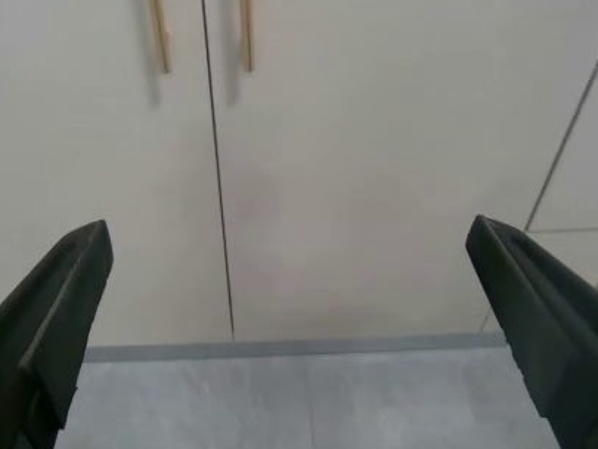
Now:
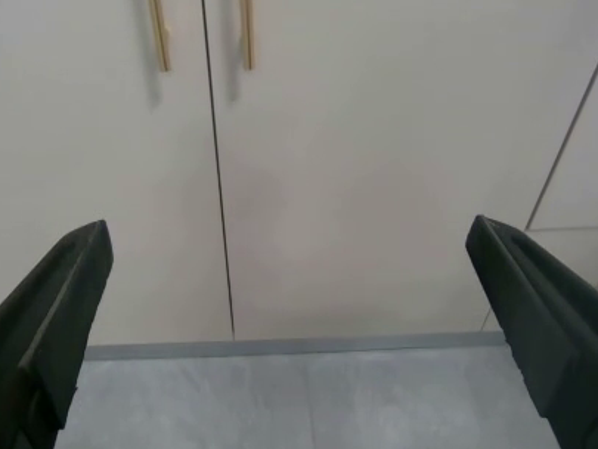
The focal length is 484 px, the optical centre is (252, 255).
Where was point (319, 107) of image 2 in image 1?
[319, 108]
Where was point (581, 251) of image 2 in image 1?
[580, 253]
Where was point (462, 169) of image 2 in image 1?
[462, 170]
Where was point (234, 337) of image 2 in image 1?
[233, 338]
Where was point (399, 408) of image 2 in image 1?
[398, 409]
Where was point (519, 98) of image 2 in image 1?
[518, 100]
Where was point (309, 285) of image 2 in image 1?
[308, 287]
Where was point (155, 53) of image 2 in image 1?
[156, 55]
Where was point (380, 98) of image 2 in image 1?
[379, 100]
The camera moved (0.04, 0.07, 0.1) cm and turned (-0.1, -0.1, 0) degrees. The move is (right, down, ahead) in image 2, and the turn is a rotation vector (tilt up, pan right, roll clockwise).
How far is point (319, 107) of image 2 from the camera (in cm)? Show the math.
Same point in image 1: (319, 108)
Lens distortion: small
With the camera's turn undone = (319, 108) rotated by (0.1, 0.1, 0) degrees = (320, 107)
Disparity in x = 320 − 319 = 1 px, too small to triangulate
Depth by eye ≈ 51.8 cm
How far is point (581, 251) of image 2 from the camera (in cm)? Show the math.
Same point in image 1: (580, 253)
Lens distortion: small
With the camera's turn undone = (580, 253) rotated by (0.1, 0.1, 0) degrees = (581, 252)
Disparity in y = 252 − 251 = 1 px, too small to triangulate
Depth by eye ≈ 67.2 cm
